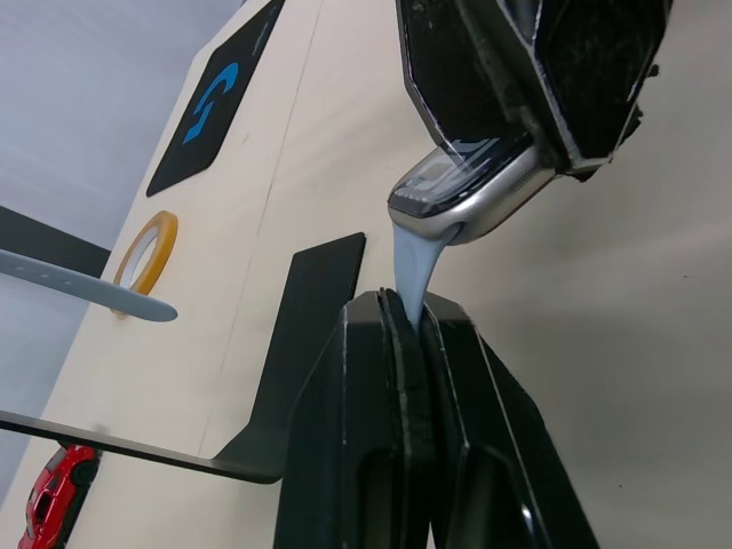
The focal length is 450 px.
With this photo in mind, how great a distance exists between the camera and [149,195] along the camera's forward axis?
738 mm

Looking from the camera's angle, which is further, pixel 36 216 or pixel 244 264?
pixel 36 216

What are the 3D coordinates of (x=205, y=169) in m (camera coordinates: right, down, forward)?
(-0.182, -0.119, 0.518)

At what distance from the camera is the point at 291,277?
281 millimetres

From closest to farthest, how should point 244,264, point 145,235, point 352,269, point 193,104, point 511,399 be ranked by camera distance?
point 511,399
point 352,269
point 244,264
point 145,235
point 193,104

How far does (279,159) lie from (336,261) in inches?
6.19

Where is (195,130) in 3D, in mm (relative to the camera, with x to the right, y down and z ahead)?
(-237, -200, 632)

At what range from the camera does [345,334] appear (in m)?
0.068

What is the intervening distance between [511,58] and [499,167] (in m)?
0.015

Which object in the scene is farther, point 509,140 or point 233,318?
point 233,318

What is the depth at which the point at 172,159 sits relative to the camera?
0.699 meters

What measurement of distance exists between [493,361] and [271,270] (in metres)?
0.251

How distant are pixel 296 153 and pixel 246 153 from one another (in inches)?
4.19

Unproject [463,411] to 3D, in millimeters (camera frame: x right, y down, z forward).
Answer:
(13, 18, 59)

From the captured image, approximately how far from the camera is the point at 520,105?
63 mm

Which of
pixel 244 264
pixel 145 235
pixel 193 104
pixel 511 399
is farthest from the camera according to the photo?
pixel 193 104

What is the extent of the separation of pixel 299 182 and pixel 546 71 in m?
0.279

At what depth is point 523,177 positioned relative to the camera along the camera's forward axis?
0.065 meters

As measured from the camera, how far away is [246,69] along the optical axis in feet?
1.800

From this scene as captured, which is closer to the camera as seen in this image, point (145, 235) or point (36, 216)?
point (145, 235)

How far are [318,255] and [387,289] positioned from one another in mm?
190

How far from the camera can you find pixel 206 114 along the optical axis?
1.980 feet

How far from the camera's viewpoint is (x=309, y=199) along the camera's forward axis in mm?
305
